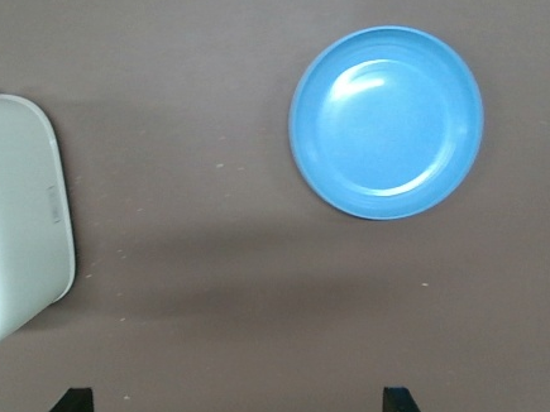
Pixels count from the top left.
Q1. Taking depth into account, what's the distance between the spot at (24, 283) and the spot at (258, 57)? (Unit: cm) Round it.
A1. Around 32 cm

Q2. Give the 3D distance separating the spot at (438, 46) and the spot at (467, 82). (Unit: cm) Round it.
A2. Around 5 cm

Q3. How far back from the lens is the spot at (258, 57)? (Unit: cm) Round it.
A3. Around 52 cm

